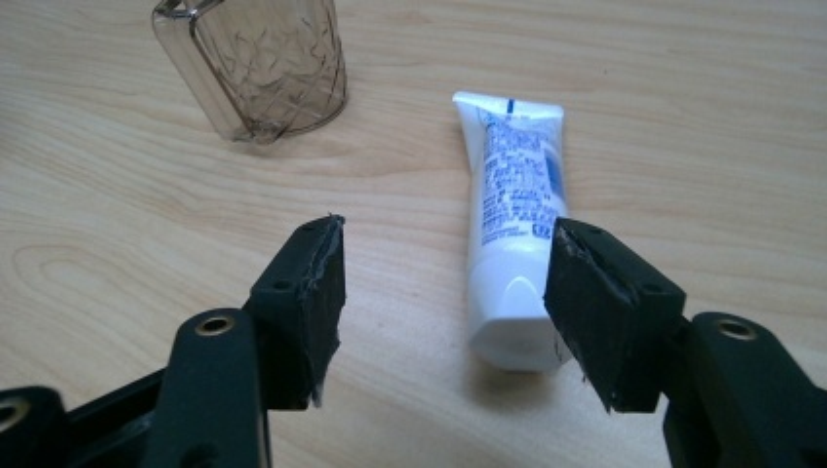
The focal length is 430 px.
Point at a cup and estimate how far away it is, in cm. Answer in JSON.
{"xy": [254, 49], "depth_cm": 21.1}
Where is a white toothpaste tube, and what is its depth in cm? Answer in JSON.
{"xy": [511, 129], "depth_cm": 19.3}
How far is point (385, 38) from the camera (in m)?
0.325
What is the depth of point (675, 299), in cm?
6.8
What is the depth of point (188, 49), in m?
0.189
